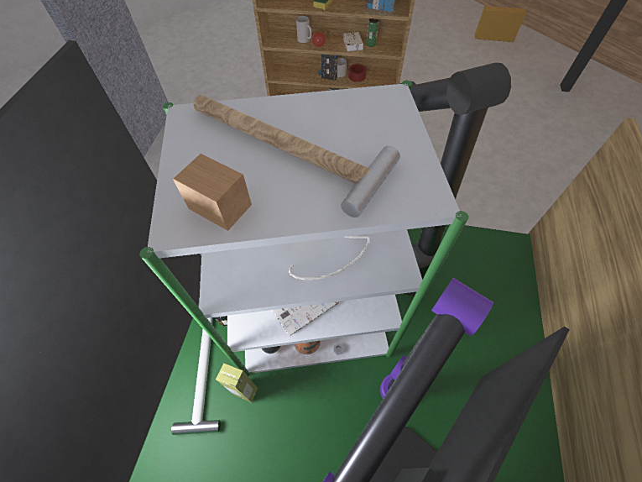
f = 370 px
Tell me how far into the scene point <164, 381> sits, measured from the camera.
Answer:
about 1622 mm
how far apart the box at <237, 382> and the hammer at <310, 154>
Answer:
about 525 mm
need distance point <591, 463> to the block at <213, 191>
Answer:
about 918 mm
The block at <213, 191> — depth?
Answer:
about 405 mm
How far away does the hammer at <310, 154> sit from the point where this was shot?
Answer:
about 482 mm
